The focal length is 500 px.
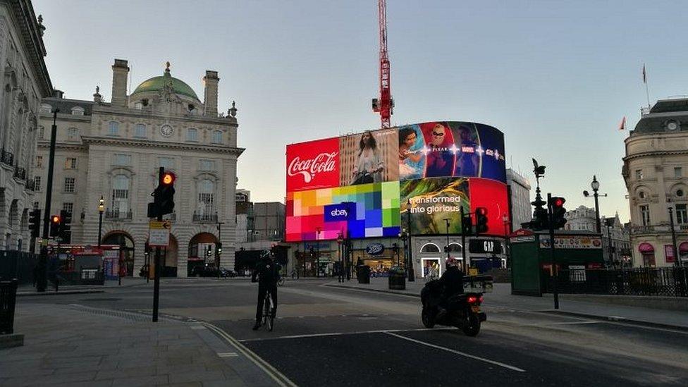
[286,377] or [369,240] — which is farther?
[369,240]

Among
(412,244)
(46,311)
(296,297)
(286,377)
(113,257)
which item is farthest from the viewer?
(412,244)

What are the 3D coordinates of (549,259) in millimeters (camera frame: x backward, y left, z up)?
(-22172, -9025, -2910)

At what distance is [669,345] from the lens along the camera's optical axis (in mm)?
9719

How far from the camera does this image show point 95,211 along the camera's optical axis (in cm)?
6694

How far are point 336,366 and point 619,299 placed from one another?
49.6 ft

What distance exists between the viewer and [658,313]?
15570 millimetres

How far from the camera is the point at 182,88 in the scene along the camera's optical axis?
3051 inches

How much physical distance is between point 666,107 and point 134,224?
75.9 m

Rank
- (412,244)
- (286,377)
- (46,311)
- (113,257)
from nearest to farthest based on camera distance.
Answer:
(286,377), (46,311), (113,257), (412,244)

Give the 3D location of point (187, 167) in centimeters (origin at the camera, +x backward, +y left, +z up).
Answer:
(-7112, 2200, 367)

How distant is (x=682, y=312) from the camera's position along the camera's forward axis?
52.1 ft

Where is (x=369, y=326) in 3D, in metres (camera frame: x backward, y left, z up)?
(-11.92, -0.59, -3.15)

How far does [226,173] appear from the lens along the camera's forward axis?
7294 cm

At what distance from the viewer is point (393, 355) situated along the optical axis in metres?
8.15

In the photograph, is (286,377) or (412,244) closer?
(286,377)

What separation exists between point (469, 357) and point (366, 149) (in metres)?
67.1

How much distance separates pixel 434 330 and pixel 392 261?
6019 centimetres

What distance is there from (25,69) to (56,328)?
35.0 metres

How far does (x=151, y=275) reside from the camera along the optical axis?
5762cm

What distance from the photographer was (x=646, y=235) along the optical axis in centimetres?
6725

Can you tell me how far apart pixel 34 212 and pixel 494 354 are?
86.6 ft

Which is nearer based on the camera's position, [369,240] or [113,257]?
[113,257]
